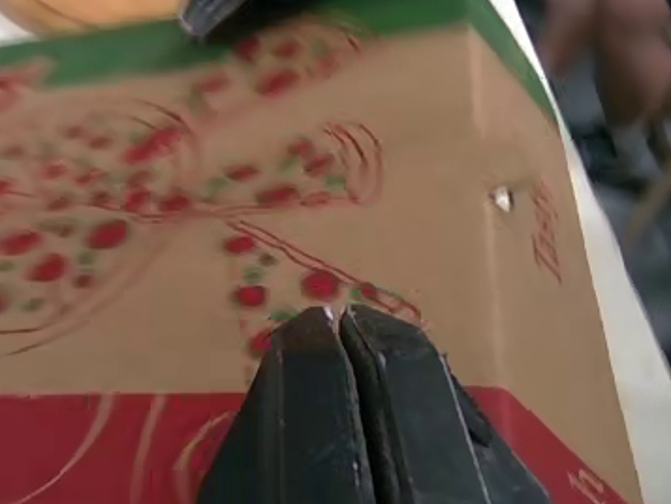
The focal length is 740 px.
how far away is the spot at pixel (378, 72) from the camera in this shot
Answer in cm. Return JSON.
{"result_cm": 17.7}

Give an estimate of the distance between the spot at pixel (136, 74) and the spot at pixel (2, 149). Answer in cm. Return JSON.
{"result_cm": 4.4}

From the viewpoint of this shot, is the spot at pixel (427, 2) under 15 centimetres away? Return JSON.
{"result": false}

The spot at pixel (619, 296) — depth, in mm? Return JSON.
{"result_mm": 339}

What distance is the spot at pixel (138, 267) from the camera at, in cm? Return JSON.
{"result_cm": 14.9}

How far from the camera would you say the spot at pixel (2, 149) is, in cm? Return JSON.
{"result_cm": 20.2}

